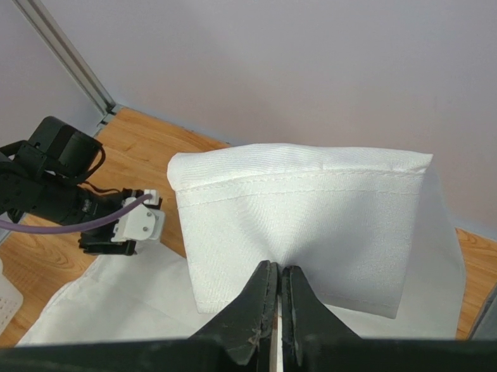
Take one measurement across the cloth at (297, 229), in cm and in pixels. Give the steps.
Physical span ≈ 8.8 cm
Opposite edges: (182, 226), (413, 233)
Span in pixels = √((413 − 182)² + (233 − 226)²) = 231 px
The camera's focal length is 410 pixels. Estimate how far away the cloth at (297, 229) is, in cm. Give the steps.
Distance = focal length × physical span ÷ span in pixels = 410 × 8.8 ÷ 231 = 15.6 cm
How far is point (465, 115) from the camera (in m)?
0.44
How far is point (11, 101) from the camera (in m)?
0.76
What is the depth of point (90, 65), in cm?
83.1
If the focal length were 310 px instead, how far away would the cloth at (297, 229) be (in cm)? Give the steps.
Distance = focal length × physical span ÷ span in pixels = 310 × 8.8 ÷ 231 = 11.8 cm
